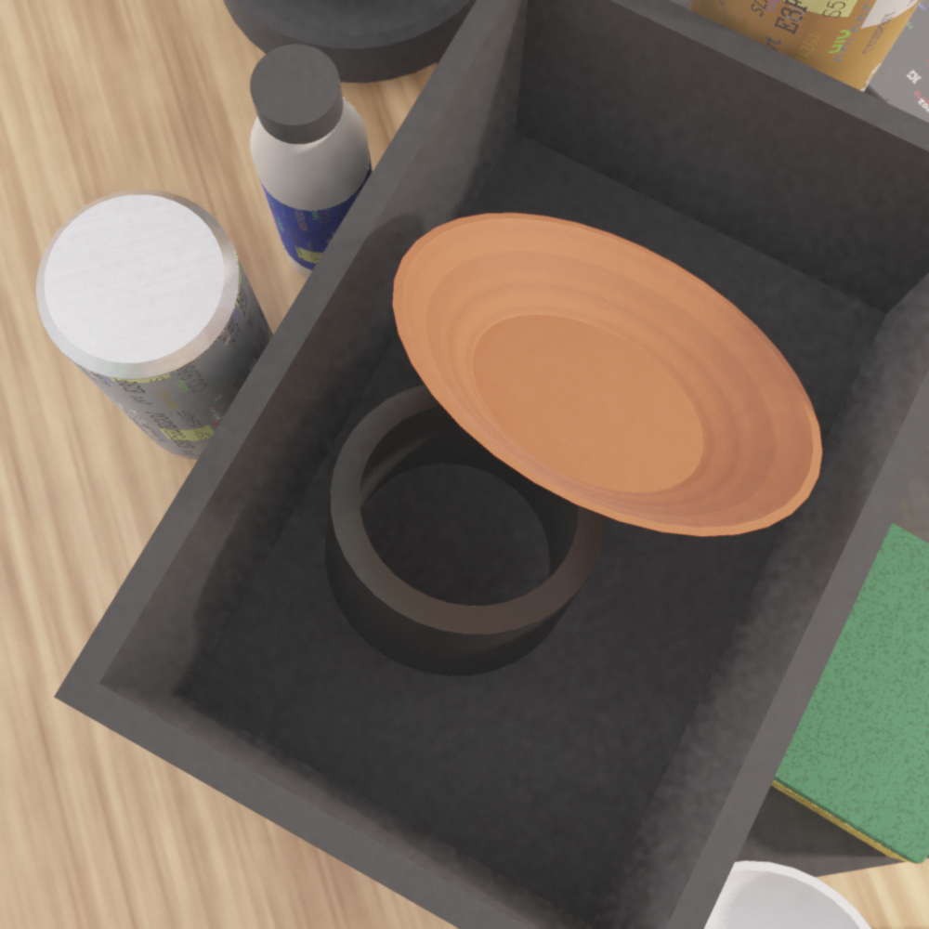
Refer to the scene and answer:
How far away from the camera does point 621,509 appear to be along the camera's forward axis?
326 millimetres

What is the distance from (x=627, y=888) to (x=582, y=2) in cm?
31.4

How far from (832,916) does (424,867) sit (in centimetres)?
17.8

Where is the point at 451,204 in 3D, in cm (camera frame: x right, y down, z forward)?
(-0.5, -10.6, 47.9)

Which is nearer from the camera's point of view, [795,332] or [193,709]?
[193,709]

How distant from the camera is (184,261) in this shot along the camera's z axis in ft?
1.25

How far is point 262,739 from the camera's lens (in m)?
0.46

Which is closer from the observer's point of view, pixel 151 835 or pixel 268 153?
pixel 268 153

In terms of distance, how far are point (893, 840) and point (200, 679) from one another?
270 mm

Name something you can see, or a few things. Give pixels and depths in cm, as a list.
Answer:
- can [153, 312]: 37.8 cm
- bottle [306, 149]: 40.6 cm

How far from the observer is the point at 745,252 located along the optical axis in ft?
1.68

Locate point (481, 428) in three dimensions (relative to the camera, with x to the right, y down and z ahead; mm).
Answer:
(5, -10, 332)

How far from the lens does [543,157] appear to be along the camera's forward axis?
20.53 inches

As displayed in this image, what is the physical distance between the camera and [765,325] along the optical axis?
50.4 centimetres

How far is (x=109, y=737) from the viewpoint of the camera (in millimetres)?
467

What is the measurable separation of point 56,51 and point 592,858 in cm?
42.0

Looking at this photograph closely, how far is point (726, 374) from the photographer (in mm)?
405

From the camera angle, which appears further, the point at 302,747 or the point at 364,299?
the point at 302,747
